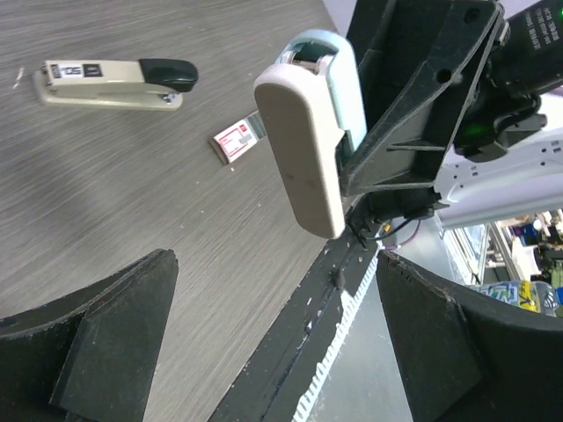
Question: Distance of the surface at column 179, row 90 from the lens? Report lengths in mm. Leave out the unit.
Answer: 380

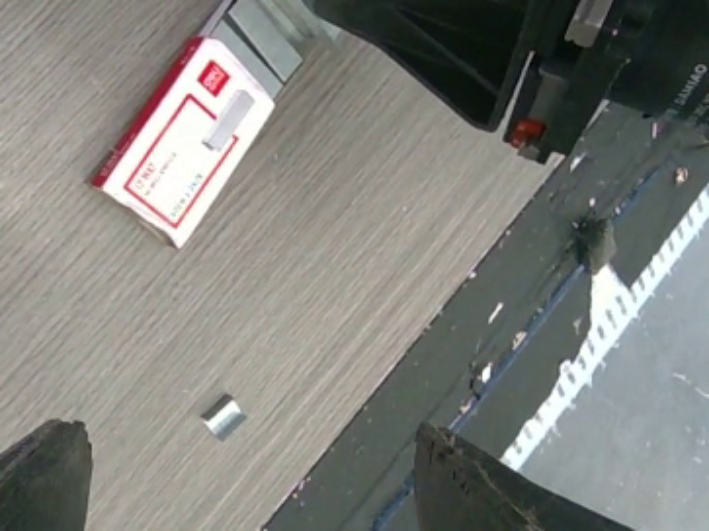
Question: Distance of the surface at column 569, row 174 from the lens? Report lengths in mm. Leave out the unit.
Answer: 436

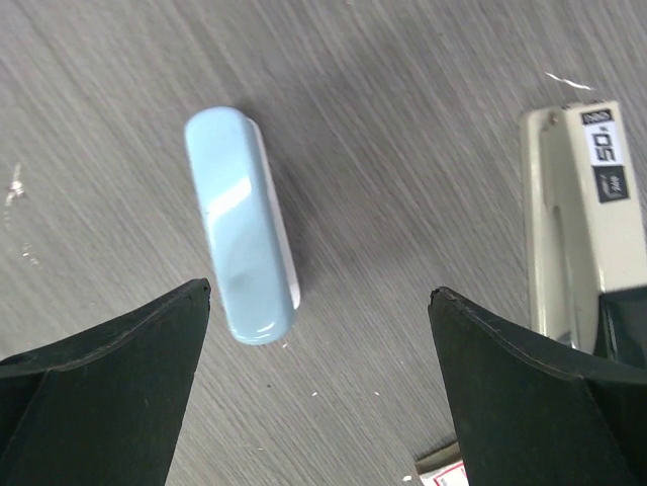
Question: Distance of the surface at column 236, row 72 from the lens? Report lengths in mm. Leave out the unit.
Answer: 197

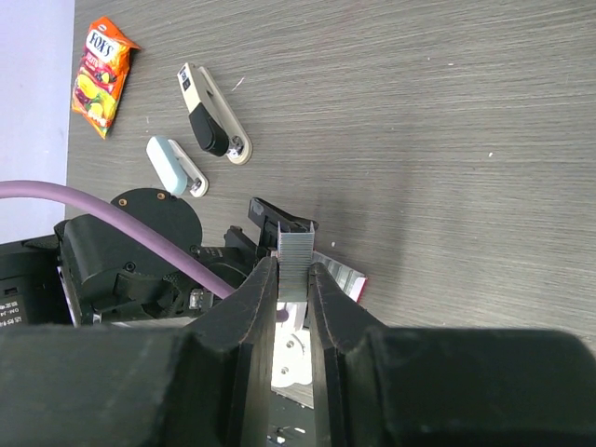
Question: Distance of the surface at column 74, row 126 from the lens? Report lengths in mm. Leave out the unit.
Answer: 679

